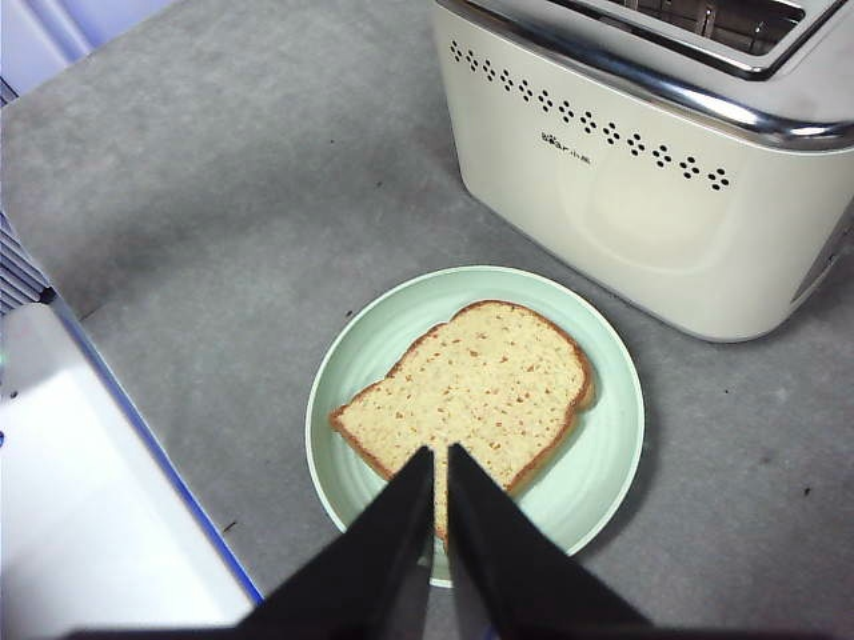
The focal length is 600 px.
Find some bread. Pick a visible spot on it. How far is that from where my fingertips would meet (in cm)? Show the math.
Where the fingertips would meet: pixel (442, 462), depth ≈ 12.3 cm
Bread: pixel (497, 380), depth ≈ 36.6 cm
Ahead = object depth − fingertip depth = 36.6 − 12.3 = 24.3 cm
Right of the fingertips ≈ 3.5 cm
Down from the fingertips ≈ 0.9 cm
Distance = √(ahead² + right² + down²) = √(24.3² + 3.5² + 0.9²) = 24.6 cm
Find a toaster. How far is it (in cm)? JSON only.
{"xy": [665, 140], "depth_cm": 26.5}
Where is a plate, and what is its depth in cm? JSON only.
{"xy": [574, 496], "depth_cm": 34.1}
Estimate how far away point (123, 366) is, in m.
0.443
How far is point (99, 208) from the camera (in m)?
0.535
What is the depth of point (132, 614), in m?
0.362
